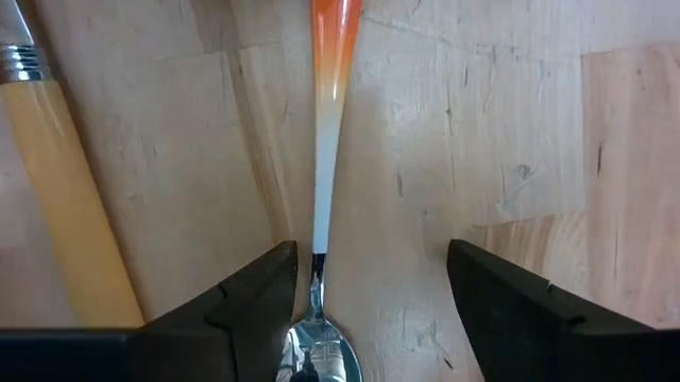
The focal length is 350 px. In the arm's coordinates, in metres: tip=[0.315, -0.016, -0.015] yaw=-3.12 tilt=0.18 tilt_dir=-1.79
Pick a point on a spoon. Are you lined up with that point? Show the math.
Spoon: at (322, 181)
Where the gripper would land: (374, 253)
Offset right in the image ≈ -0.016 m
Offset up in the image ≈ 0.023 m
Image right, in the arm's axes = (cos(yaw), sin(yaw)) = (cos(-3.12), sin(-3.12)) = (-1.000, -0.022)
Image up, in the arm's axes = (-sin(yaw), cos(yaw)) = (0.022, -1.000)
Move = offset right · image right + offset up · image up = -0.016 · (-1.000, -0.022) + 0.023 · (0.022, -1.000) = (0.017, -0.023) m
Goal = tip + move = (0.315, -0.016) + (0.017, -0.023) = (0.332, -0.039) m
Distance to move = √(0.017² + (-0.023)²) = 0.029 m
Lined up (within 0.02 m)? 0.029 ≥ 0.02, so no
